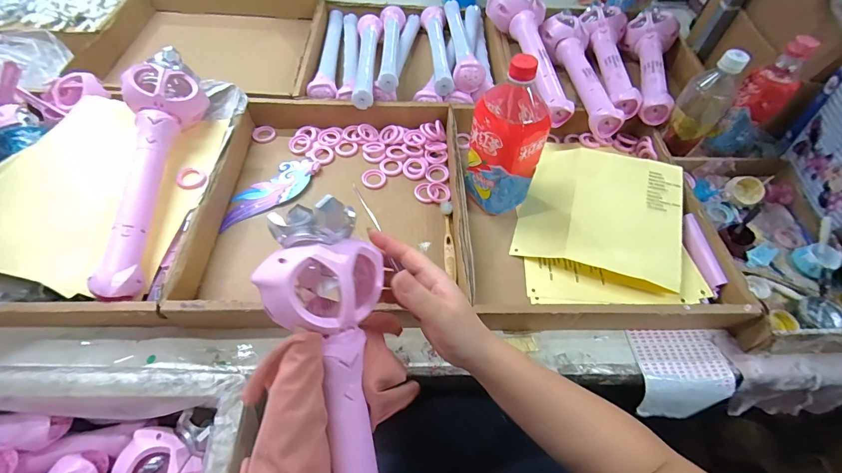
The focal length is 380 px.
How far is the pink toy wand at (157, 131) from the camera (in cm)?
49.0
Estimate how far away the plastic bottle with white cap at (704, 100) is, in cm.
56.7
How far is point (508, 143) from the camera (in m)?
0.452
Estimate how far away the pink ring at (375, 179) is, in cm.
59.4
